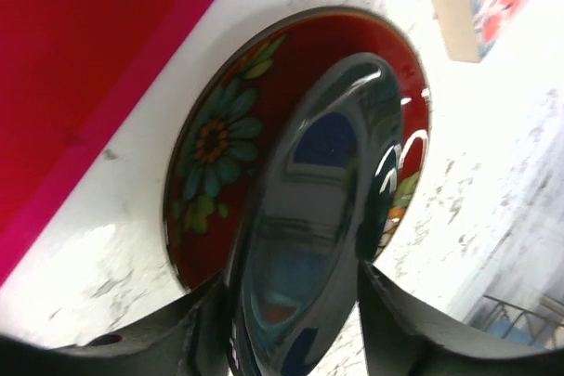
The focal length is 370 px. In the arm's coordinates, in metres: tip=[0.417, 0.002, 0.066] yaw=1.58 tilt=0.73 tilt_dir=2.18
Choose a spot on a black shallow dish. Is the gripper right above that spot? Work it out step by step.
Black shallow dish: at (313, 218)
Where the gripper would land: (297, 269)
Error right in the picture ≈ 0.009 m
Error up in the picture ≈ 0.021 m
Picture right, in the arm's axes = (cos(yaw), sin(yaw)) = (cos(1.58), sin(1.58)) = (-0.009, 1.000)
Picture up, in the arm's axes = (-sin(yaw), cos(yaw)) = (-1.000, -0.009)
Move = error right · picture right + error up · picture up = 0.009 · (-0.009, 1.000) + 0.021 · (-1.000, -0.009) = (-0.021, 0.009) m
New position = tip + move = (0.417, 0.002) + (-0.021, 0.009) = (0.396, 0.011) m
Distance to move = √((-0.021)² + 0.009²) = 0.023 m
Lined up (within 0.02 m)? 0.023 ≥ 0.02, so no
